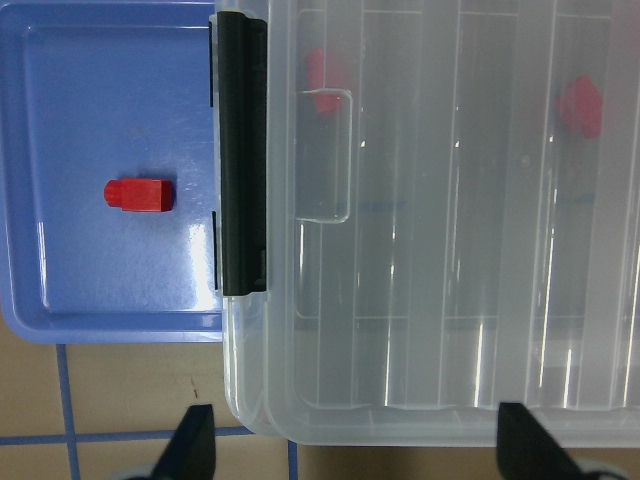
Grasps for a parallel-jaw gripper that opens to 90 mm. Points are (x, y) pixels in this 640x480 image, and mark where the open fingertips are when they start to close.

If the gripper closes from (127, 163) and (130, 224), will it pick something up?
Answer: Yes

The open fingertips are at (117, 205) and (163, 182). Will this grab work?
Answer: No

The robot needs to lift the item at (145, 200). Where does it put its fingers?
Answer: [[139, 167], [140, 220]]

